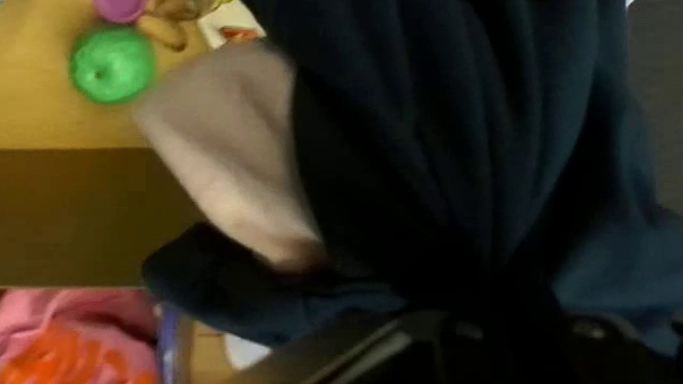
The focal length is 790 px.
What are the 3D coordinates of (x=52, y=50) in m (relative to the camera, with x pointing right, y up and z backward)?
(-0.289, 0.142, -0.802)

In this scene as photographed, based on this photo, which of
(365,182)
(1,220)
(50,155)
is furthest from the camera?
(50,155)

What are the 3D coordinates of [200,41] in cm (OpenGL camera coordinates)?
(-13.8, 14.7, -78.0)

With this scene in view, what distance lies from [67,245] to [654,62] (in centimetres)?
126.2

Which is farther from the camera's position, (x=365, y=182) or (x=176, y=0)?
(x=176, y=0)

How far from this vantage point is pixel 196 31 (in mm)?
776

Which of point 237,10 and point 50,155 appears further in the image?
point 50,155

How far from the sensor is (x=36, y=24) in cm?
79.1

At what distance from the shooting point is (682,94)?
157.7 cm

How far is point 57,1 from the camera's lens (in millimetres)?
779

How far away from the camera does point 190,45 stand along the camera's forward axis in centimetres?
78.4

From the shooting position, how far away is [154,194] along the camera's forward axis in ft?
2.468

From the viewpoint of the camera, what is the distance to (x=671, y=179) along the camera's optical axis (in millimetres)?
1653

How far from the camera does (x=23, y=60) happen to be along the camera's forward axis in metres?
0.810

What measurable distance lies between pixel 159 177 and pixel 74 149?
0.124 meters

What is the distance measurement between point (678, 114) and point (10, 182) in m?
1.302

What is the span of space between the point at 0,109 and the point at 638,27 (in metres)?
1.181

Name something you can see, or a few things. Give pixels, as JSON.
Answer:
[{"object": "dark navy garment", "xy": [439, 45]}]
